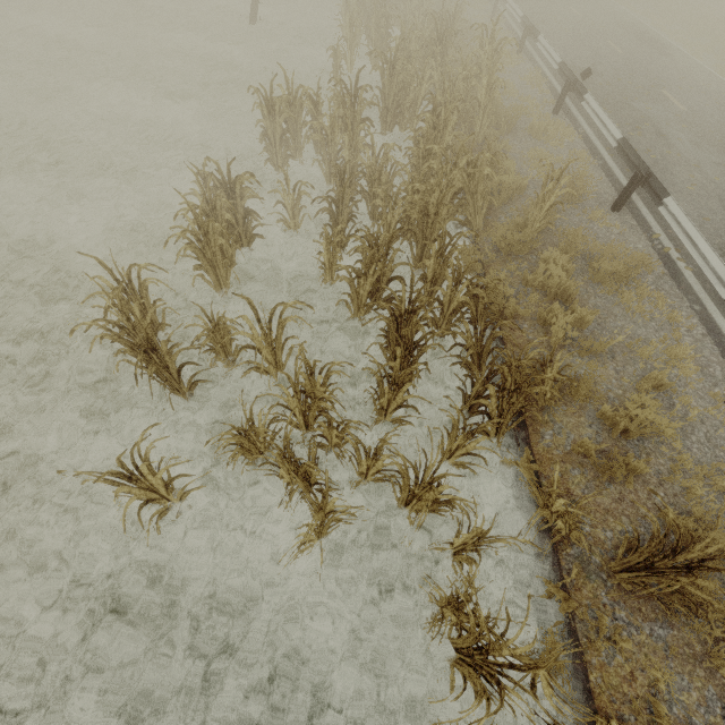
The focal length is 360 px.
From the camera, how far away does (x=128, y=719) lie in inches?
139

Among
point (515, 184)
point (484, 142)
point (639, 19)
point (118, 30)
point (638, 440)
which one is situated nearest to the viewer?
point (638, 440)

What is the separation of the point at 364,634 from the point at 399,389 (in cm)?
280

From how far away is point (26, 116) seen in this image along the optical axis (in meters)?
9.54

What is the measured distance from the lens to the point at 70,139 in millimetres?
9078

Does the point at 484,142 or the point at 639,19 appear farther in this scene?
the point at 639,19

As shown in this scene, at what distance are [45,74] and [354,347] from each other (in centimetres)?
1352

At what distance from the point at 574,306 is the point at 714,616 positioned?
422 centimetres

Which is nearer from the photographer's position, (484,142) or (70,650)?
(70,650)

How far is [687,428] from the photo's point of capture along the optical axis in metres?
5.19

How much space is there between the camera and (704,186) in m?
8.72

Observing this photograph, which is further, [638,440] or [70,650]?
[638,440]

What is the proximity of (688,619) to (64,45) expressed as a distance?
20617 millimetres

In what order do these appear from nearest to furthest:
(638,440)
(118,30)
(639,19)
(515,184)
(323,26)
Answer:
(638,440), (515,184), (118,30), (323,26), (639,19)

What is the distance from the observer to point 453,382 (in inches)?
232

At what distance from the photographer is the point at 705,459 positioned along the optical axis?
4941 mm

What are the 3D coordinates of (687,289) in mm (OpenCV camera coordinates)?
(6054, -1363, 6762)

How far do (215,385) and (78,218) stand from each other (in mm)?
5273

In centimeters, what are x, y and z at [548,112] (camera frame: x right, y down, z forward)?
(571, -766, 1111)

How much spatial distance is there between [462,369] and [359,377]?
5.67 feet

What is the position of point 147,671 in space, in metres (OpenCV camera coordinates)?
(-2.21, 3.18, 3.73)

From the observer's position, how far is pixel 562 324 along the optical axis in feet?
18.8

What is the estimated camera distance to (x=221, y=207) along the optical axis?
559 cm
